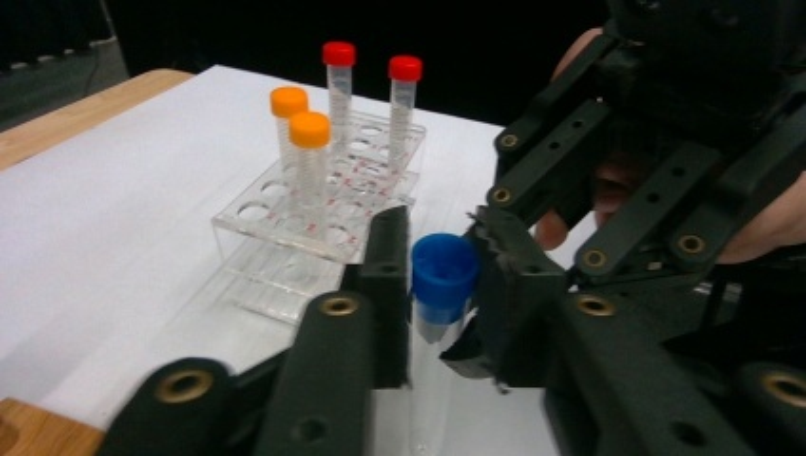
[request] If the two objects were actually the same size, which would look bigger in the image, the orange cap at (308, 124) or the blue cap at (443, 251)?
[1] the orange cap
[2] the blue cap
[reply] 2
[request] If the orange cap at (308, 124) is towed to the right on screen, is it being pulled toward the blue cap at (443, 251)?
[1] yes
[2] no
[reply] 1
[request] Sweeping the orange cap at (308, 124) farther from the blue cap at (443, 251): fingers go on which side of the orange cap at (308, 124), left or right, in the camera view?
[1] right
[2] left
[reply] 1
